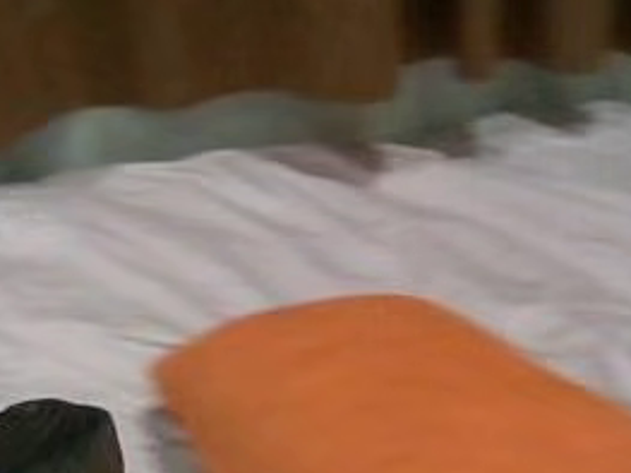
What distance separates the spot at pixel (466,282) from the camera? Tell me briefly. 860 millimetres or so.
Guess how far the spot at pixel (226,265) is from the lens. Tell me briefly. The depth is 909 millimetres.
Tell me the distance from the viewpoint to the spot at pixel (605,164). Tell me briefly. That's 1094 millimetres.
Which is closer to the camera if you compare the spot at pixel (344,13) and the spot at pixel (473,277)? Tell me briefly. Pretty sure it's the spot at pixel (473,277).
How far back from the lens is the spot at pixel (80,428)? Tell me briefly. The camera is 93 millimetres from the spot at pixel (80,428).
